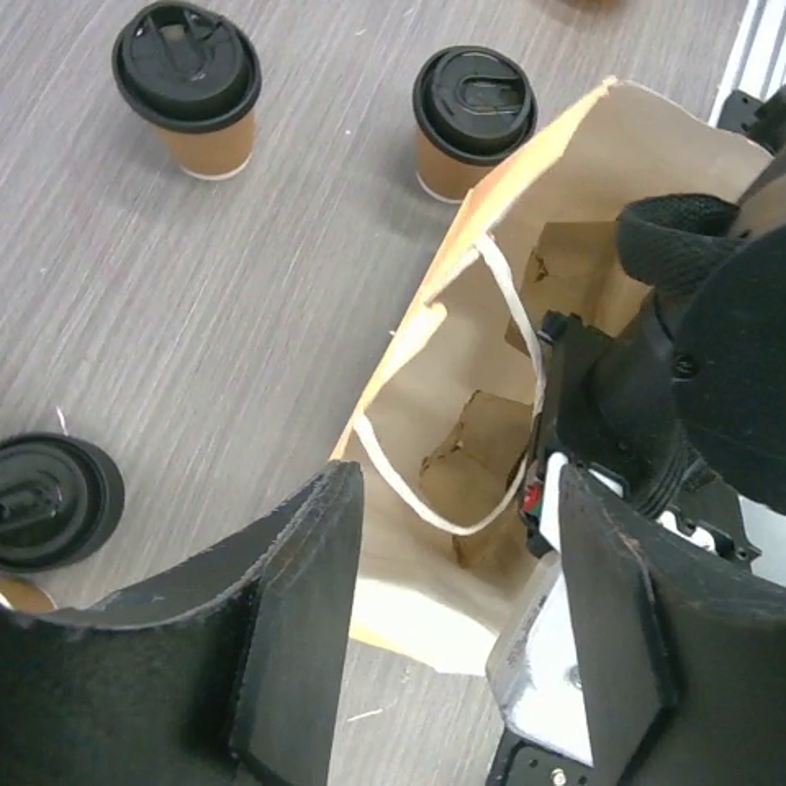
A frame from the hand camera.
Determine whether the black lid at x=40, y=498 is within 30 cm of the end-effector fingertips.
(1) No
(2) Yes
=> (1) No
